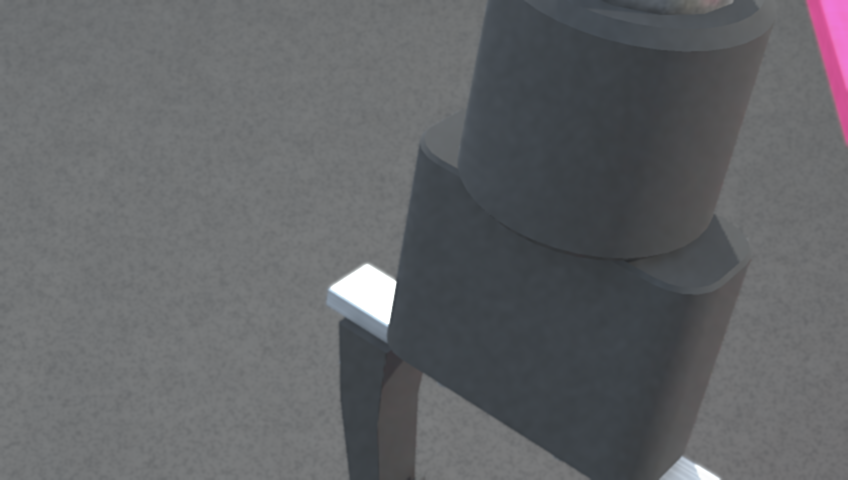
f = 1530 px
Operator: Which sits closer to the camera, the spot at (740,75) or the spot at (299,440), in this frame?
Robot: The spot at (740,75).
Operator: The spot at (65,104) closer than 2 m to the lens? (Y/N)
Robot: N.
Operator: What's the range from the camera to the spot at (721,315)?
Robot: 0.325 m.
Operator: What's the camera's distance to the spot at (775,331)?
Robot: 2.086 m.
